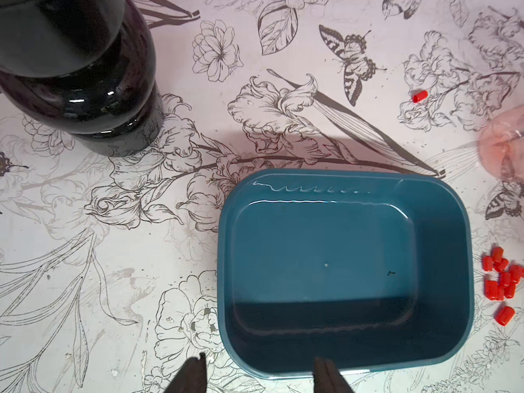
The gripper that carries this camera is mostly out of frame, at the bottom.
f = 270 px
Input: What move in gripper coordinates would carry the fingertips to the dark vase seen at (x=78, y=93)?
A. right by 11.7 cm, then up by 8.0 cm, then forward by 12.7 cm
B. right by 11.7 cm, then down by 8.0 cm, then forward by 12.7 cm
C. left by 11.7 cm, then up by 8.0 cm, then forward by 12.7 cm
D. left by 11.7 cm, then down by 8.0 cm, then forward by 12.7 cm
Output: C.
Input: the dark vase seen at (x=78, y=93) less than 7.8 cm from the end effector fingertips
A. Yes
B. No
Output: B.
